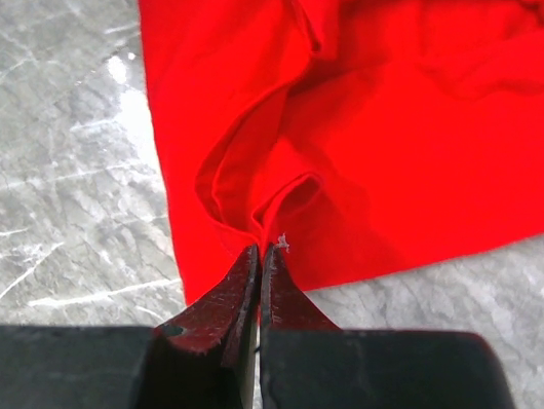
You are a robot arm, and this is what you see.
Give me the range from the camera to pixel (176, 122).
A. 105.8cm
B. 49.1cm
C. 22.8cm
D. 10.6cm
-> C. 22.8cm
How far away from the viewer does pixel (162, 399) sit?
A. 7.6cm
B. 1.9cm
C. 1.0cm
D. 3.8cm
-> D. 3.8cm
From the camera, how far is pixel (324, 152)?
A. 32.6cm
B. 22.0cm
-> B. 22.0cm
